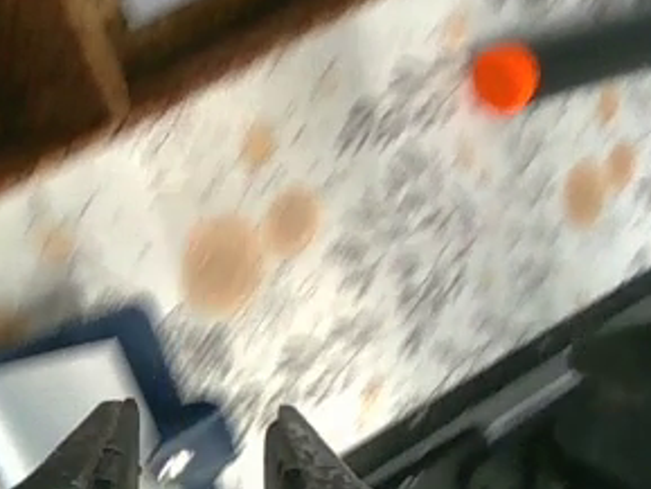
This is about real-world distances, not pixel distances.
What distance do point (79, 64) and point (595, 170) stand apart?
38.2cm

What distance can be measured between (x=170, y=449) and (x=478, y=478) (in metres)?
0.246

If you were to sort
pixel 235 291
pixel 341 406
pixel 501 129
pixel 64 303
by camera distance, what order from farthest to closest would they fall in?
pixel 501 129 > pixel 341 406 > pixel 235 291 > pixel 64 303

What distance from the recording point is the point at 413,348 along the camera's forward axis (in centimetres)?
49.0

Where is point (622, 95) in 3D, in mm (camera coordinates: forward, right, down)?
(600, 173, -87)

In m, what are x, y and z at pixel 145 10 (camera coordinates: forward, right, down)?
(0.367, -0.069, -0.089)

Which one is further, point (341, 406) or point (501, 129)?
point (501, 129)

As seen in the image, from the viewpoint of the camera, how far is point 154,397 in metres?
0.325

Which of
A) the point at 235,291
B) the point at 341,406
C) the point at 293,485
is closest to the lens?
the point at 293,485

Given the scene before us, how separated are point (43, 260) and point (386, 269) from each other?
18.1 centimetres

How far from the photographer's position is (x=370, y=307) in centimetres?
46.7

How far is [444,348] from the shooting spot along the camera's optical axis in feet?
1.661

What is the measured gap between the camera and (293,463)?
0.366 ft

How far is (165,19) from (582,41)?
0.787 ft

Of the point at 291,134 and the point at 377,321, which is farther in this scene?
the point at 377,321

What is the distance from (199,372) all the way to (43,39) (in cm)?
16.5

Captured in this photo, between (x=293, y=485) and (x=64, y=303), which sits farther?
(x=64, y=303)

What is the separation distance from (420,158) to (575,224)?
0.451 ft

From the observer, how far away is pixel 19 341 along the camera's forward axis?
1.126ft

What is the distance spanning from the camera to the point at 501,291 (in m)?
0.534

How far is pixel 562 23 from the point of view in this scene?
21.83 inches

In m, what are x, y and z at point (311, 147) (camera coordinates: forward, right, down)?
(0.435, -0.007, -0.042)

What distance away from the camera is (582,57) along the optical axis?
51.6 centimetres
